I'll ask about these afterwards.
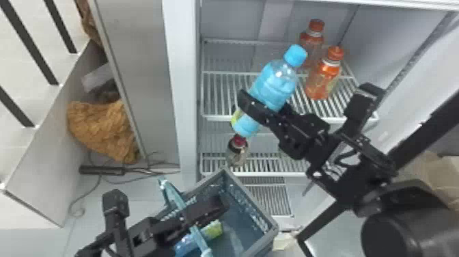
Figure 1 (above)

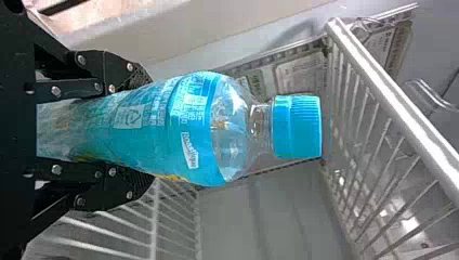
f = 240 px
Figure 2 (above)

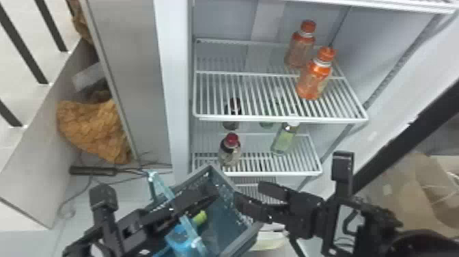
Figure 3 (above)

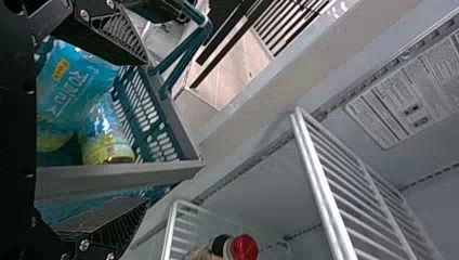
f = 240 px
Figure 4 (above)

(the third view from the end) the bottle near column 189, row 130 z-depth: 0.108 meters.
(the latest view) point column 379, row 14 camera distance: 0.241 meters.
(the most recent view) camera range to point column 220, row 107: 1.289 meters.
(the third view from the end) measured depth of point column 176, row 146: 0.108 meters.
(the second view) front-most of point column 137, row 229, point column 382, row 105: Point column 382, row 105.
